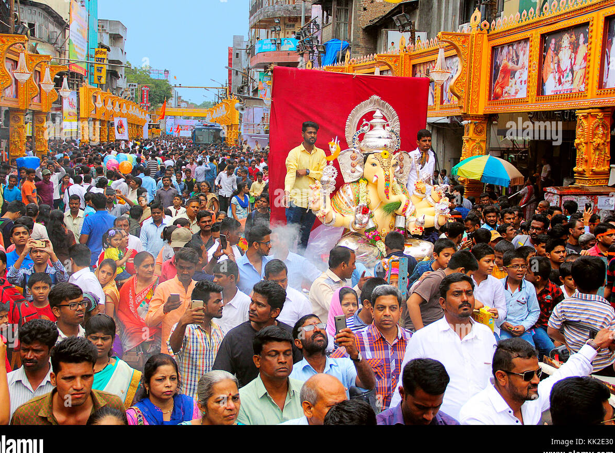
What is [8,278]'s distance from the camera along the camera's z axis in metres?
5.70

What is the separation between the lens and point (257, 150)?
99.9ft

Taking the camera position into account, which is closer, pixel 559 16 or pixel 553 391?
pixel 553 391

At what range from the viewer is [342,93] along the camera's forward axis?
8.82 meters

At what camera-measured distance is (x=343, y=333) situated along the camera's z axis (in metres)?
3.68

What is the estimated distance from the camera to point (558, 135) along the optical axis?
14596mm

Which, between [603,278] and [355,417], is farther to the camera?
[603,278]

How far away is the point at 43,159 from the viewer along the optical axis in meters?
16.6

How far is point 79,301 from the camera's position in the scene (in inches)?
171

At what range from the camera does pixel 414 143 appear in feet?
30.3

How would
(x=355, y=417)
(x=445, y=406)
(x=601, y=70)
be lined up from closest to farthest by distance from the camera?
(x=355, y=417)
(x=445, y=406)
(x=601, y=70)

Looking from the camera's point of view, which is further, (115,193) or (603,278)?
(115,193)

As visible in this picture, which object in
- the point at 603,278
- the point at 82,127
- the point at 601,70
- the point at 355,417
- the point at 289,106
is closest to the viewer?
the point at 355,417

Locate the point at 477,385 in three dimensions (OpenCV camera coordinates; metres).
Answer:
(1.07, 1.00, 3.92)

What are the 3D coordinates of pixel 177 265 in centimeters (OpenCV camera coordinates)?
(-112, 34, 536)

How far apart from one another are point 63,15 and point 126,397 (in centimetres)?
3474

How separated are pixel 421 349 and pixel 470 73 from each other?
11.9 m

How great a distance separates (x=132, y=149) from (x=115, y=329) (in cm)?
2307

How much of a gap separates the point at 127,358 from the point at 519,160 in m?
15.0

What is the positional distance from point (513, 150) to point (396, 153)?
11.3 metres

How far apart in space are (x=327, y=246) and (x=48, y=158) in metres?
10.6

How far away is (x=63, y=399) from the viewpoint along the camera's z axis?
328 centimetres

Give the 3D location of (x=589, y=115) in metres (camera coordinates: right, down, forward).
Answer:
(5.11, -2.01, 11.33)
